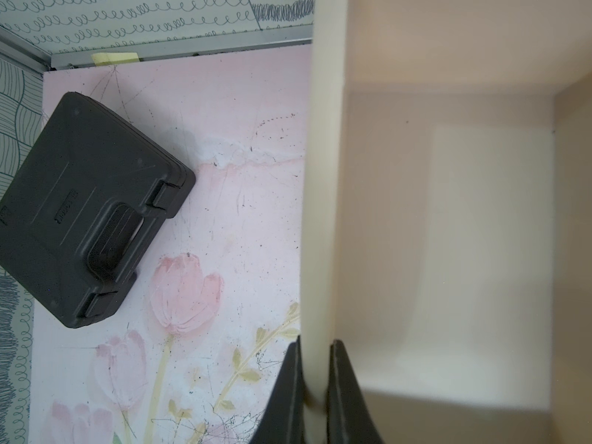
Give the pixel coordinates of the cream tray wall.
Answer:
[321,192]

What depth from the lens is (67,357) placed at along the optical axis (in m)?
0.403

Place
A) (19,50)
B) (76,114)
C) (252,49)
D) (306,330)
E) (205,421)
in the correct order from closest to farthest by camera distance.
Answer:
(306,330) < (76,114) < (205,421) < (252,49) < (19,50)

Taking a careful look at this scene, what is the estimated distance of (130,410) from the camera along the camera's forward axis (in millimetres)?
380

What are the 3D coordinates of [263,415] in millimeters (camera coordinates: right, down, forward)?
(-8, 46, 65)

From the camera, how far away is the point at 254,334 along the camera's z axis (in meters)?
0.349

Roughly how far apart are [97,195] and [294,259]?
25.5 cm

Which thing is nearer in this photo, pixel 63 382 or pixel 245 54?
pixel 245 54

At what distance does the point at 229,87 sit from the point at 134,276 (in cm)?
28.9

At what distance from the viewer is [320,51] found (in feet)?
0.219

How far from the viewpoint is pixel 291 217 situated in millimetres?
345

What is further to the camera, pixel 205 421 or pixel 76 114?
pixel 205 421

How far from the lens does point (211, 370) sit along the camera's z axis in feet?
1.177

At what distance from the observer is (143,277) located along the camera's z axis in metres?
0.384

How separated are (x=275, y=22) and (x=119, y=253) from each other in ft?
1.261

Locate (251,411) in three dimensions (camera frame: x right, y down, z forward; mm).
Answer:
(-57, 238, 346)

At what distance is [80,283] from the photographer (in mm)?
326

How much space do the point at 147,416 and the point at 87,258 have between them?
0.224 meters
